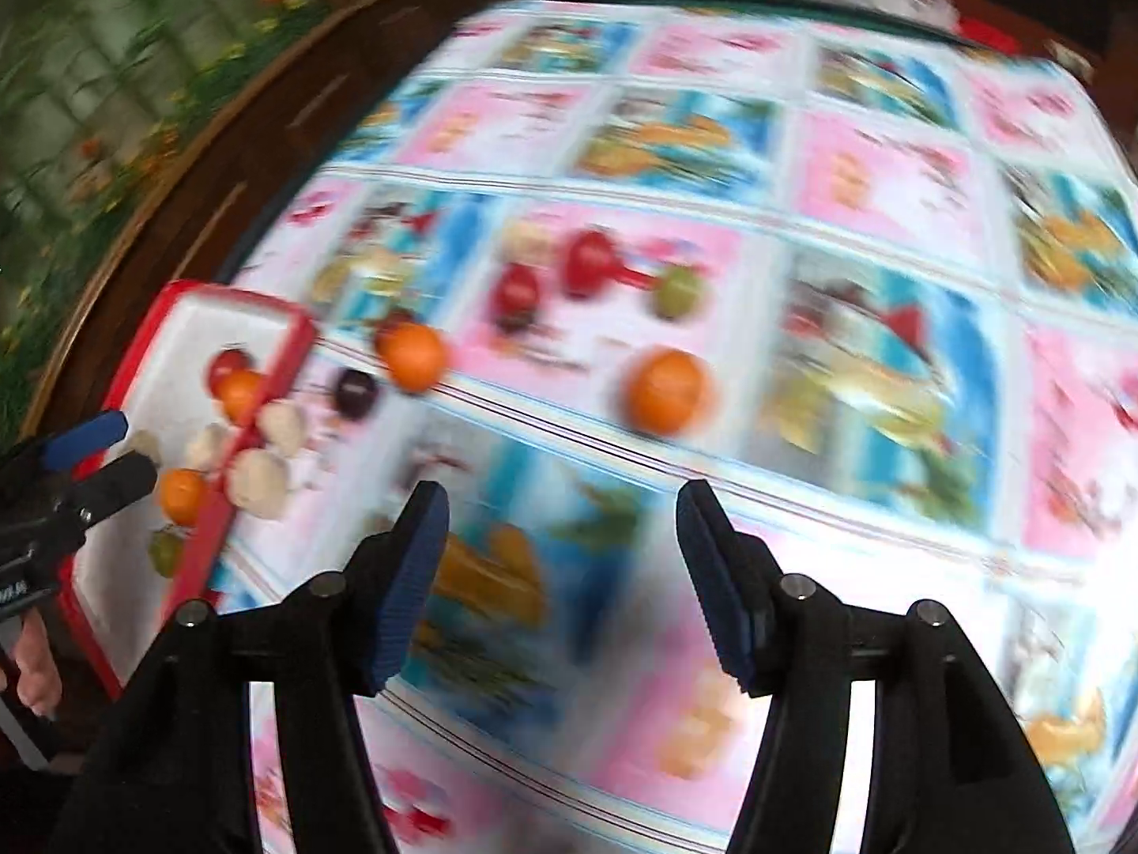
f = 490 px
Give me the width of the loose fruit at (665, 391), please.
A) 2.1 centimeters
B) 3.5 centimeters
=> B) 3.5 centimeters
